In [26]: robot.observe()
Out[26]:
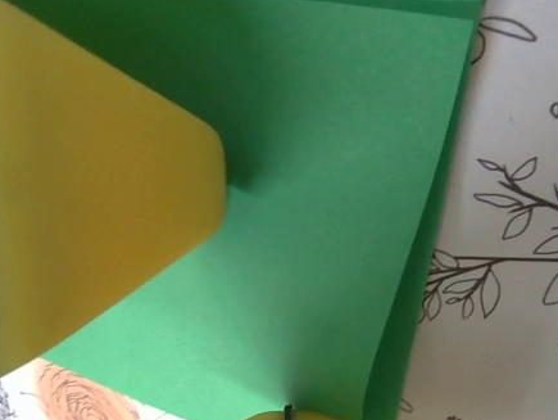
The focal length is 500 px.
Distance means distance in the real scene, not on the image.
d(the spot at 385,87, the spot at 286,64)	1.5 cm.
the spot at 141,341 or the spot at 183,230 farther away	The spot at 141,341.
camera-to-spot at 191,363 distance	10.3 cm.
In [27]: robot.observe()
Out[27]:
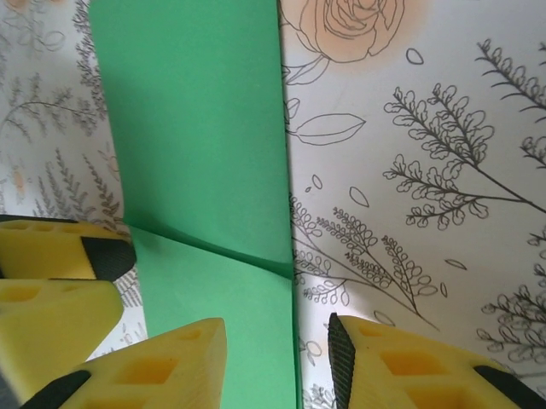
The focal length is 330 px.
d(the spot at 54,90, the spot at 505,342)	21.6 cm.
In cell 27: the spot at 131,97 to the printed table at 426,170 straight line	11.7 cm.
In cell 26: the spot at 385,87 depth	7.1 cm.
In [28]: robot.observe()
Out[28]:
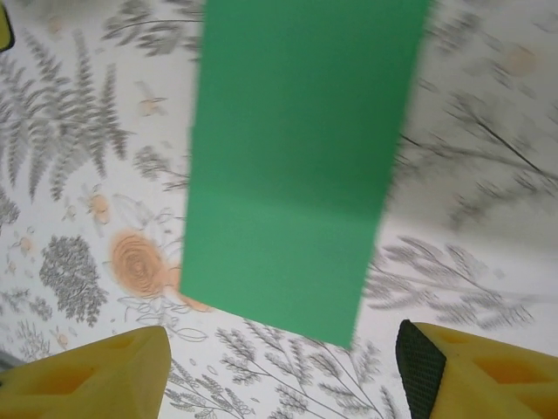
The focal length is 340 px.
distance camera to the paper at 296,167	15.2 cm.
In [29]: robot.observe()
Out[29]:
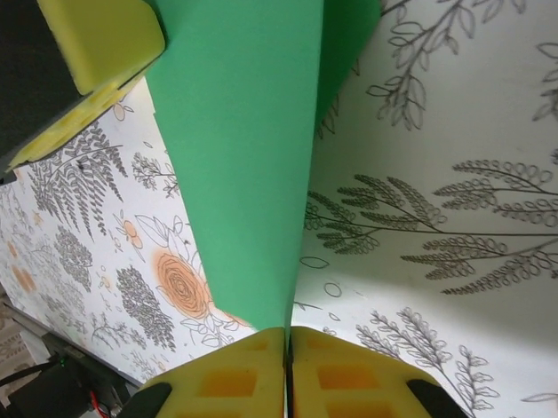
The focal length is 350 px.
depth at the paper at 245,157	11.4 cm.
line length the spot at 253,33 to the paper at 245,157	3.7 cm.
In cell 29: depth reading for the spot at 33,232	31.2 cm.
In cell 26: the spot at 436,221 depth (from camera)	7.5 cm.
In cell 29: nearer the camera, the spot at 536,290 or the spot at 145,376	The spot at 536,290.
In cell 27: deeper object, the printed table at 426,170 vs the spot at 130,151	The spot at 130,151.
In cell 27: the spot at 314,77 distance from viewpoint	9.1 cm.
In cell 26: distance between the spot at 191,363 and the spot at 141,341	1.3 cm.
